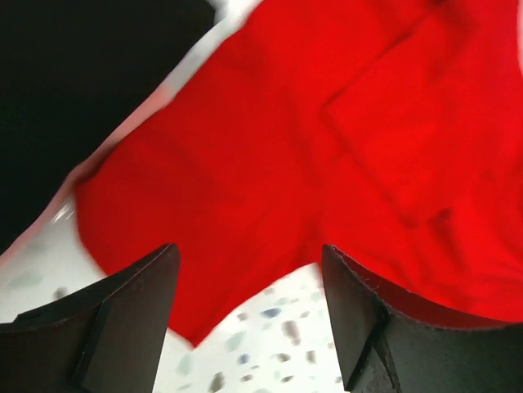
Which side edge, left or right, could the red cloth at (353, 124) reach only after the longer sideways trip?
left
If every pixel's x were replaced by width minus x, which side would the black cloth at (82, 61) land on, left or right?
right
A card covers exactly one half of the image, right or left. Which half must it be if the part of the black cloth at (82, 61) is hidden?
left
